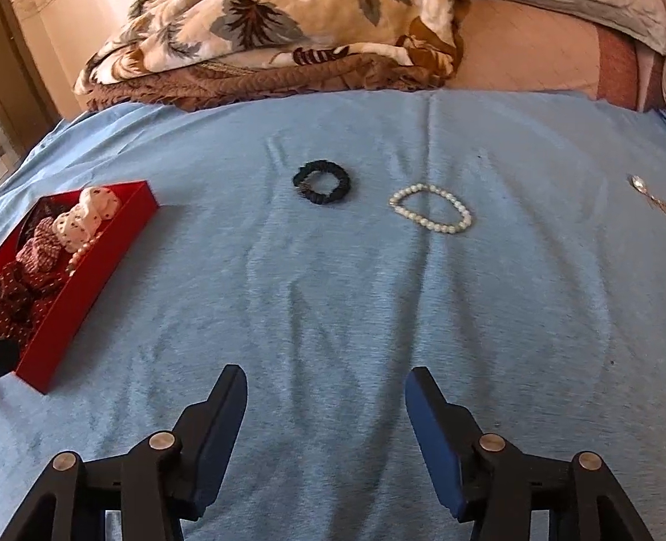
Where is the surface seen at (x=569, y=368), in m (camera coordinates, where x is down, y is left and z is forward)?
(0.057, -0.142, 0.169)

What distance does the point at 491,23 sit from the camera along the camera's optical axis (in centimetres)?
39.2

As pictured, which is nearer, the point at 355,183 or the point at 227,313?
the point at 227,313

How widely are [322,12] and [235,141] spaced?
0.744 ft

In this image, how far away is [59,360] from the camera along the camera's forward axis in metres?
0.222

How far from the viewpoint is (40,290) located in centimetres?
22.9

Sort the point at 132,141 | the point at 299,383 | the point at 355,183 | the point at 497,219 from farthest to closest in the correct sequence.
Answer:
the point at 132,141 > the point at 355,183 > the point at 497,219 > the point at 299,383

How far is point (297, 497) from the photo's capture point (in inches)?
5.87

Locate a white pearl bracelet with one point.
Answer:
[431,208]

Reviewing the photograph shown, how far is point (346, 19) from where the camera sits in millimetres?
407

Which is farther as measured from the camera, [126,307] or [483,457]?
[126,307]

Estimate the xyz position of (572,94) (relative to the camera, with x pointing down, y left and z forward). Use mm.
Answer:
(-283, -382, 409)

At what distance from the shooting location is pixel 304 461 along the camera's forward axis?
0.163 metres

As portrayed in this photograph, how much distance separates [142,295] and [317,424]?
185mm

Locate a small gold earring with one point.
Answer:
(654, 201)

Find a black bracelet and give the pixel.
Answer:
(323, 182)

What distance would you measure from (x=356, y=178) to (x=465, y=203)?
0.103 m

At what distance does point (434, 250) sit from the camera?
0.816 ft

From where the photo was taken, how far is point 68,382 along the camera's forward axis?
0.209 meters

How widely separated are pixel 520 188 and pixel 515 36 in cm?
32.6
